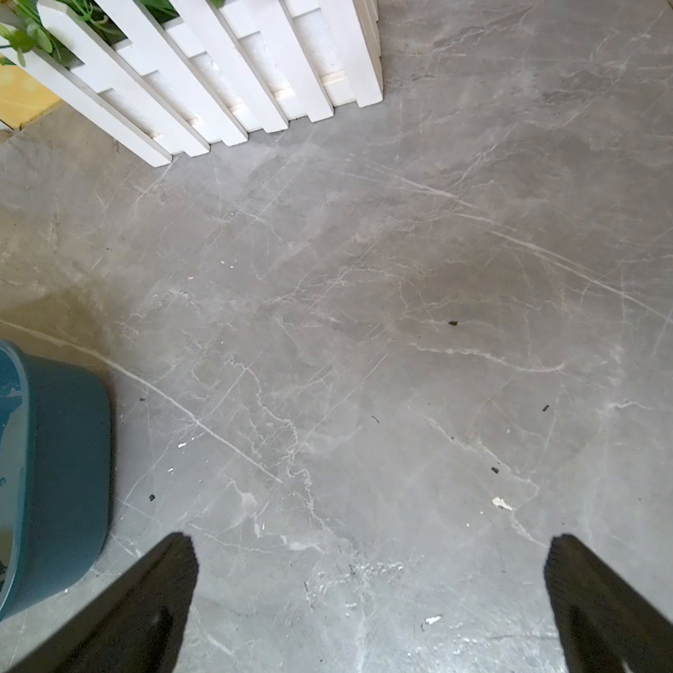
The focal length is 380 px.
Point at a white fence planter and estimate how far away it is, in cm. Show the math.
Pixel: (245, 66)
Endpoints: (41, 83), (381, 83)
Size in pixels = 381 - 41 = 340 px
True size ~ 21.9 cm
Depth = focal length * true size / size in pixels = 380 * 21.9 / 340 = 24.5 cm
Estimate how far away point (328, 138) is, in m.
0.280
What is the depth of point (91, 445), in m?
0.255
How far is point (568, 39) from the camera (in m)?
0.242
